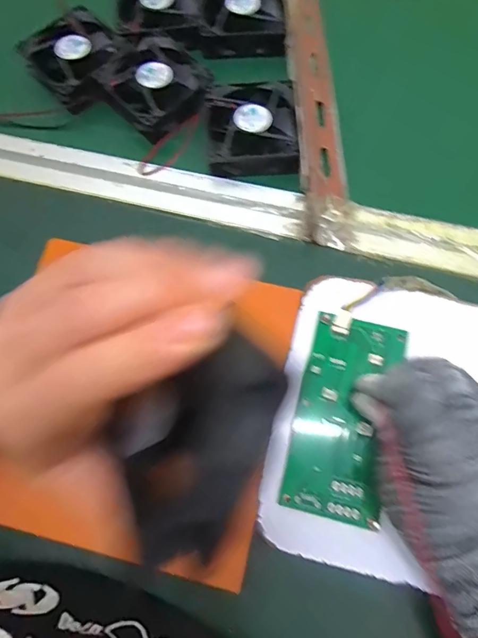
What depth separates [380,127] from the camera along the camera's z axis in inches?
18.78

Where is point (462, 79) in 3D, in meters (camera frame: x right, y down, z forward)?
(0.243, -0.260, 0.458)

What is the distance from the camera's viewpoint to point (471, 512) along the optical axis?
0.691 feet

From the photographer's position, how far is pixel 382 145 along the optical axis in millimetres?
485

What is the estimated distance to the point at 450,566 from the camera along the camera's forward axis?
0.220 meters

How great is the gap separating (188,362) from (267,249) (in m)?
0.254

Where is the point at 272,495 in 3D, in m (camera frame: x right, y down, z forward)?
(0.022, 0.116, 0.279)

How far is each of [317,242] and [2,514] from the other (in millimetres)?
292

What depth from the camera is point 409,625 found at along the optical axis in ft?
0.987

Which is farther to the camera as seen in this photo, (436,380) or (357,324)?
(357,324)

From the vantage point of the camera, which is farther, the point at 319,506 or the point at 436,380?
the point at 319,506

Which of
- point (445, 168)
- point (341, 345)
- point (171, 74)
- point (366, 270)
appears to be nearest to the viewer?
point (341, 345)

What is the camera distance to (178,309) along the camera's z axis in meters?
0.121

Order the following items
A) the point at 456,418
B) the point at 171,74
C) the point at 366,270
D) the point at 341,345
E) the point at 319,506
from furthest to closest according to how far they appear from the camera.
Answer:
1. the point at 171,74
2. the point at 366,270
3. the point at 341,345
4. the point at 319,506
5. the point at 456,418

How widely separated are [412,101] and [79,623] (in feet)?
1.802

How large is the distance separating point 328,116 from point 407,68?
0.483ft

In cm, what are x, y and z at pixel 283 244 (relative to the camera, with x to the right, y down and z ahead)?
(3.7, -6.2, 35.1)

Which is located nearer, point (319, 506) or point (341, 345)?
point (319, 506)

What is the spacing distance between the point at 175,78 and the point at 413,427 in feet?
1.131

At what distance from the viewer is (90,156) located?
15.01 inches

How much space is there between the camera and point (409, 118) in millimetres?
474

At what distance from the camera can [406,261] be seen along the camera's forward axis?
0.337 metres

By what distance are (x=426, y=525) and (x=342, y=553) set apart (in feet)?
0.245
